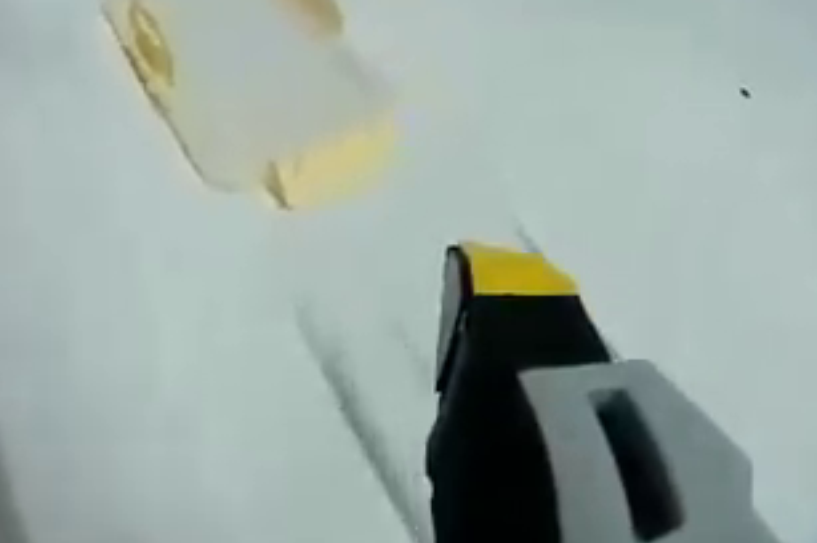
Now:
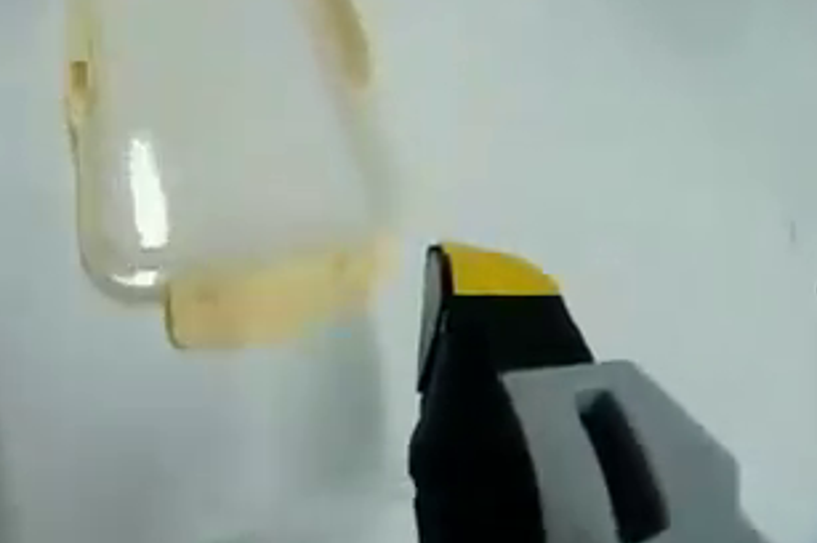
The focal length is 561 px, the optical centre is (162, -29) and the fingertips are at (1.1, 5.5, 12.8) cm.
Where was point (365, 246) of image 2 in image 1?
[376, 131]
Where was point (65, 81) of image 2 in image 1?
[141, 72]
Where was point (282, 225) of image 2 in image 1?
[320, 125]
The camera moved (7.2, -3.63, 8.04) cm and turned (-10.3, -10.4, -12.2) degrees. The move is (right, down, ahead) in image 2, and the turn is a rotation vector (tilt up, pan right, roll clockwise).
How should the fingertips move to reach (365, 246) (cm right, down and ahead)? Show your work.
Same point in image 1: (376, 131)
Lens distortion: too large to triangulate
Estimated depth ~ 16.7 cm
Right of the camera ~ 7.0 cm
Down from the camera ~ 9.4 cm
Offset = (right, down, depth) - fingertips = (7.0, 9.4, 16.7) - (1.1, 5.5, 12.8) = (5.9, 3.9, 3.9) cm
Between the fingers? no
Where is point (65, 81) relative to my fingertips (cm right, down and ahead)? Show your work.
Same point in image 1: (141, 72)
Lens distortion: small
With the camera's turn undone = (141, 72) rotated by (10.3, 10.4, 12.2) degrees = (232, -25)
Shift in x = 232 - 65 = 167 px
Pixels from centre = 232 - 162 = 70 px
Depth = (focal length * move right - pixels from centre * move ahead) / shift = (561 * 7.2 - 70 * 8.04) / 167 = (4039.2 - 562.8) / 167 = 3476.4 / 167 = 20.8 cm
Right of the camera ~ -3.7 cm
Down from the camera ~ 4.2 cm
Offset = (right, down, depth) - fingertips = (-3.7, 4.2, 20.8) - (1.1, 5.5, 12.8) = (-4.8, -1.3, 8.0) cm
Between the fingers? no
